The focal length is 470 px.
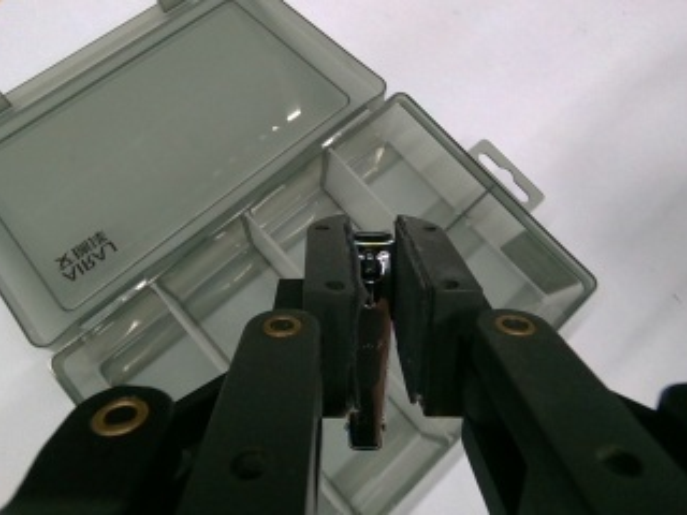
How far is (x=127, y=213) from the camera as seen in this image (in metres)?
0.24

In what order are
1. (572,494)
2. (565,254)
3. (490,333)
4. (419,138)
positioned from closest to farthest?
(572,494) < (490,333) < (565,254) < (419,138)

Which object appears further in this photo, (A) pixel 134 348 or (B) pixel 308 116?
(B) pixel 308 116

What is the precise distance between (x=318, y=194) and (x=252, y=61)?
92mm

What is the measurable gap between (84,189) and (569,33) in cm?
30.7

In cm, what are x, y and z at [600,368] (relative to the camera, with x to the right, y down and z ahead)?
(13.3, 5.7, 24.1)

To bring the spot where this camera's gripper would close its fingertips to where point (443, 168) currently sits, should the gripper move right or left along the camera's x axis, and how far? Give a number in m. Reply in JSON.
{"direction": "right", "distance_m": 0.042}

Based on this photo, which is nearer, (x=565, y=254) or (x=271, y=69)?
(x=565, y=254)

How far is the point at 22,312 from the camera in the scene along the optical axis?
0.20 m

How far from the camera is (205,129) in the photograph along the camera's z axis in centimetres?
25.4

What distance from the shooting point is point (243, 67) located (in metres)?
0.27

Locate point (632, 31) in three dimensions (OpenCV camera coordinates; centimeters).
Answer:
(19.1, -15.0, 30.7)

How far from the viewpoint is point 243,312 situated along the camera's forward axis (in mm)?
229

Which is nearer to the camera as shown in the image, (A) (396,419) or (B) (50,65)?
(A) (396,419)

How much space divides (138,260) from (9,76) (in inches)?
5.28

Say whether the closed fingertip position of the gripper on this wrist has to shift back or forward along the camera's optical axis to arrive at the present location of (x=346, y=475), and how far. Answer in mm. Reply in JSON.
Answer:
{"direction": "forward", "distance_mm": 100}

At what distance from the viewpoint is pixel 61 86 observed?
0.25 m

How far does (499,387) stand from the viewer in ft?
0.22

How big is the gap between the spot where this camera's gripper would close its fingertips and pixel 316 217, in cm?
13.8

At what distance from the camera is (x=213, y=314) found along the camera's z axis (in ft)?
0.75

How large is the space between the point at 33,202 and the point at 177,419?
8.84 inches

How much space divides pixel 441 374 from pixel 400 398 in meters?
0.15

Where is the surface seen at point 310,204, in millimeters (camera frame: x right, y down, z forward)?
(-18, -28, 248)

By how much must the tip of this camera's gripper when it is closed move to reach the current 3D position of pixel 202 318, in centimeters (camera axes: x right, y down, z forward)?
(-7.8, 2.2, 11.3)

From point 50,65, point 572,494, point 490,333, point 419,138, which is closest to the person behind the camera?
point 572,494

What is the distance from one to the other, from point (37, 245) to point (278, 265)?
12.0 cm

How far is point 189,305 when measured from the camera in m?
0.23
